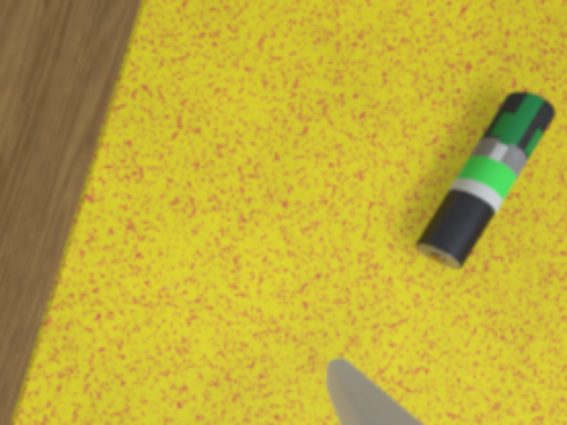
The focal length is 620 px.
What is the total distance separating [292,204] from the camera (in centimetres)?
23.6

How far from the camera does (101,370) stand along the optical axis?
21.3 cm

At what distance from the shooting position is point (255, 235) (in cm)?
23.1

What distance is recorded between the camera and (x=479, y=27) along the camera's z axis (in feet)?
0.851

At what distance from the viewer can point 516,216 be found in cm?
25.5

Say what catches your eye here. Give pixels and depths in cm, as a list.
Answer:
- battery (485,179): 23.4 cm

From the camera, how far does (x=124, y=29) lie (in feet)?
3.577
